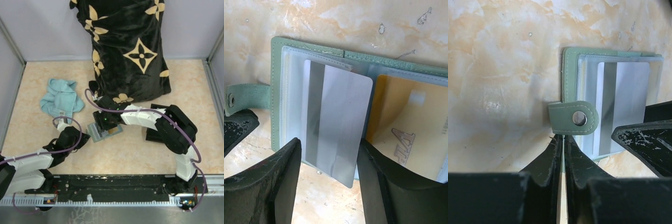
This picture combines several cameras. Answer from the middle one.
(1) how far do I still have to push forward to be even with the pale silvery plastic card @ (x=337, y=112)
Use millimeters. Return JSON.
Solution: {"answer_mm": 10}
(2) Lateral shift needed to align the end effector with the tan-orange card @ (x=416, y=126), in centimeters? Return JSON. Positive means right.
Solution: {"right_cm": 5.9}
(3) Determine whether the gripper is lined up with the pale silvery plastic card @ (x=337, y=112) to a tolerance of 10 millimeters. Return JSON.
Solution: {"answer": false}
